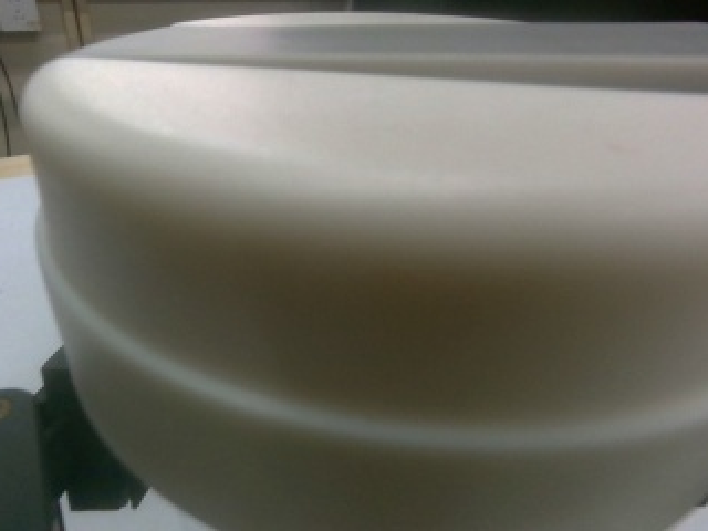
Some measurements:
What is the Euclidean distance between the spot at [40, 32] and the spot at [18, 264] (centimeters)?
~123 centimeters
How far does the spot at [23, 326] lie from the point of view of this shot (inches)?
~8 inches
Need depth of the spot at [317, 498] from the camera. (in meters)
~0.06 meters
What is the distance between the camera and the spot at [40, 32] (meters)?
~1.13 meters
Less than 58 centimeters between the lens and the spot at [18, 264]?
yes
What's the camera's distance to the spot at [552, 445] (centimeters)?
~6 centimeters
